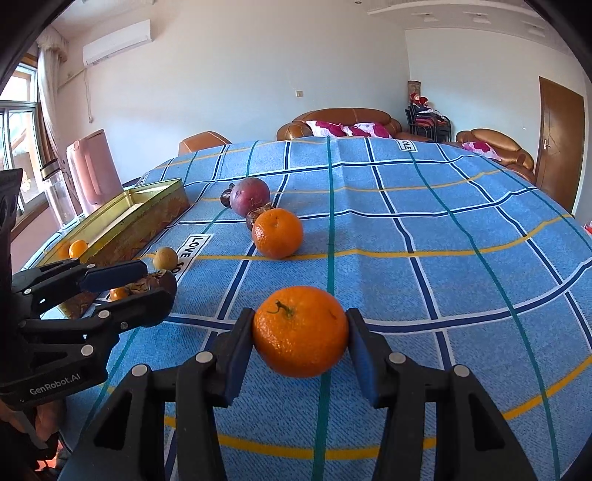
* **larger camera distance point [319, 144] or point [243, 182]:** point [319, 144]
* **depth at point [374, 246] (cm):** 20.6
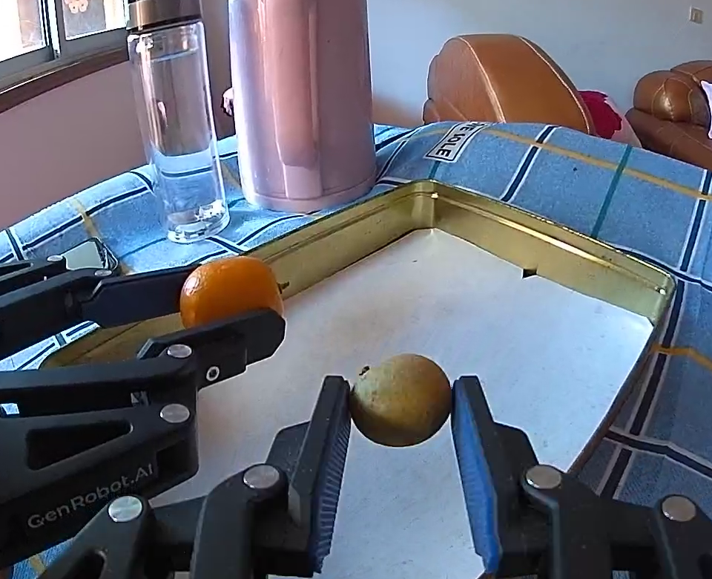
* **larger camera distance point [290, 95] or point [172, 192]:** point [172, 192]
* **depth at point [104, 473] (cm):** 7.9
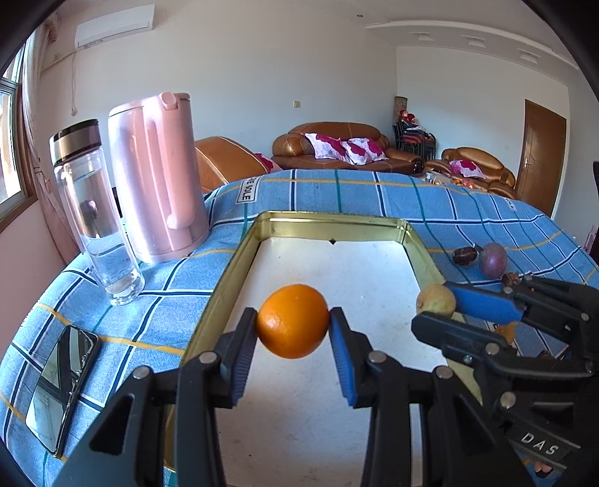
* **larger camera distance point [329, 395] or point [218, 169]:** point [218, 169]
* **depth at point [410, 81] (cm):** 297.0
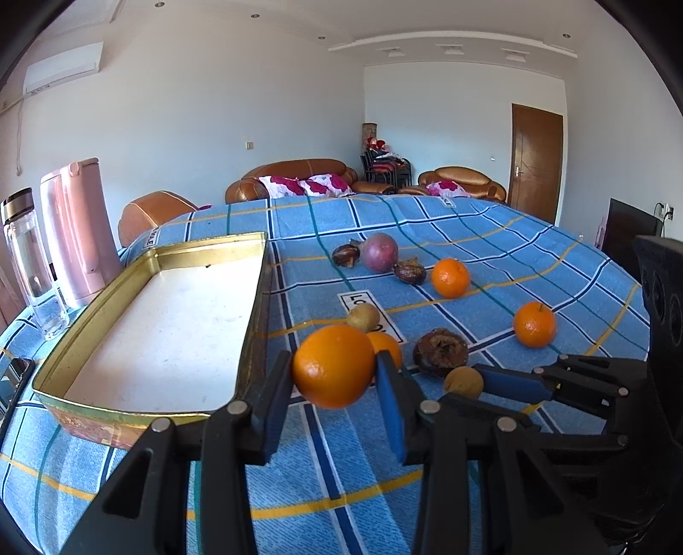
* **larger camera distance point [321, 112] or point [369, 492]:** point [321, 112]
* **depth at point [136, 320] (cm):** 23.7
